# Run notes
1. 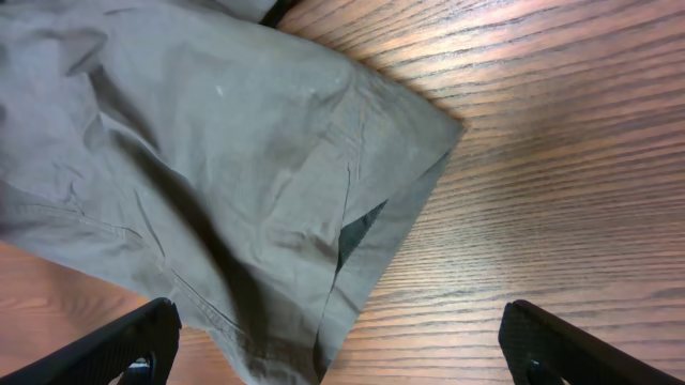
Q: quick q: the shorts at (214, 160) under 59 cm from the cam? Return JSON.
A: {"result": true}
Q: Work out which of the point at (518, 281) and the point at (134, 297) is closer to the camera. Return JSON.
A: {"result": "point at (518, 281)"}
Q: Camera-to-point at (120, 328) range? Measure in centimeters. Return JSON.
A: {"result_cm": 7.2}
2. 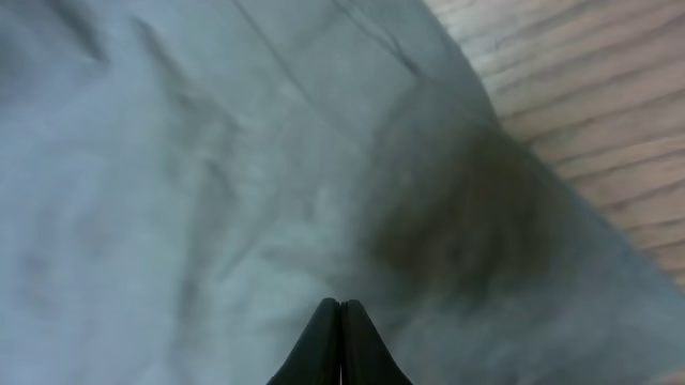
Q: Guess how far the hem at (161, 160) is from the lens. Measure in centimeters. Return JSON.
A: {"result_cm": 17.0}
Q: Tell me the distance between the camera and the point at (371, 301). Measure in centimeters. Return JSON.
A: {"result_cm": 14.8}
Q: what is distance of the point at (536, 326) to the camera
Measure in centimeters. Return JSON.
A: {"result_cm": 13.0}
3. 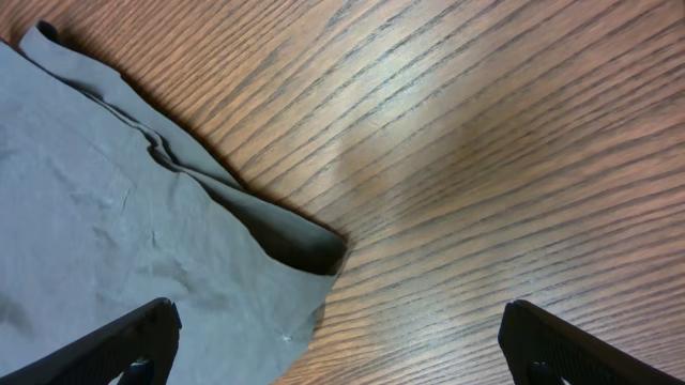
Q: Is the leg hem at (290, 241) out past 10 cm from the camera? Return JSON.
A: {"result": true}
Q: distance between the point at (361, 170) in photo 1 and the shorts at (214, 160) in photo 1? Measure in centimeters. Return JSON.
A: {"result_cm": 11.1}
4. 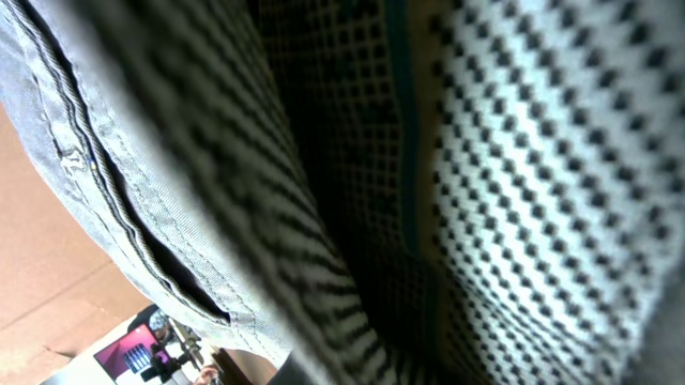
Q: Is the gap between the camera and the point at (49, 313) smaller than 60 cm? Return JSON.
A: {"result": false}
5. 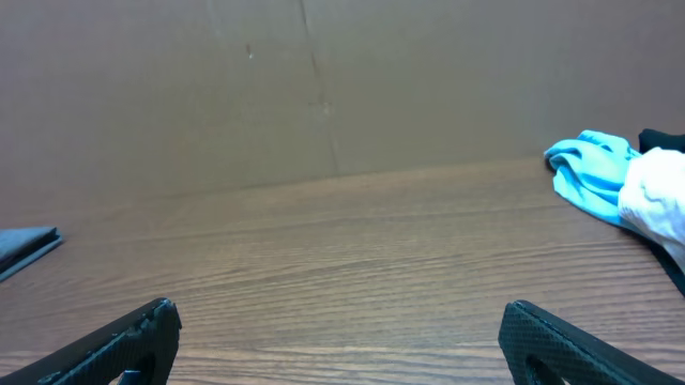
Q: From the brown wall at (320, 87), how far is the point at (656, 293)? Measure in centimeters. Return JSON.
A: {"result_cm": 48.8}
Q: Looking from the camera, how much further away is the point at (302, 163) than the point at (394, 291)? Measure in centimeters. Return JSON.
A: {"result_cm": 28.4}
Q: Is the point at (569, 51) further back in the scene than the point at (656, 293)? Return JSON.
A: {"result": true}
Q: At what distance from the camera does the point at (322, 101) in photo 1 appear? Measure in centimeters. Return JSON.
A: {"result_cm": 21.0}
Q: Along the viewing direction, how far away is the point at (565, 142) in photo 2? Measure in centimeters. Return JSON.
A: {"result_cm": 12.0}
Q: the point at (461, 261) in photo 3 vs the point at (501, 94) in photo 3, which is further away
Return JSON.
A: {"result": "point at (461, 261) in photo 3"}
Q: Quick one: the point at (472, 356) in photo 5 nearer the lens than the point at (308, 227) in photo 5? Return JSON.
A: {"result": true}
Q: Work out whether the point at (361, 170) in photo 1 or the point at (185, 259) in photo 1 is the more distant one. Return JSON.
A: {"result": "point at (185, 259) in photo 1"}
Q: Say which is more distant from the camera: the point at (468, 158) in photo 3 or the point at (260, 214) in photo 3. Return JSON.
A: {"result": "point at (260, 214) in photo 3"}
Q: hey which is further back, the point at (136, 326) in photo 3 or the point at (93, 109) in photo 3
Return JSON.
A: {"result": "point at (93, 109) in photo 3"}
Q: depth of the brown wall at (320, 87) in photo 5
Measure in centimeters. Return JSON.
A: {"result_cm": 57.4}
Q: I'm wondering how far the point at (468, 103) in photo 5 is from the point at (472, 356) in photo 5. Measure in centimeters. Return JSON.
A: {"result_cm": 41.0}
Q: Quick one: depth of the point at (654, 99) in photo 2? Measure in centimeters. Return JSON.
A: {"result_cm": 11.2}
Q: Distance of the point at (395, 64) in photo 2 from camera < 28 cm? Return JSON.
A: {"result": true}
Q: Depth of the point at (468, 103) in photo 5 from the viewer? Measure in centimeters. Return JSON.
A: {"result_cm": 56.3}
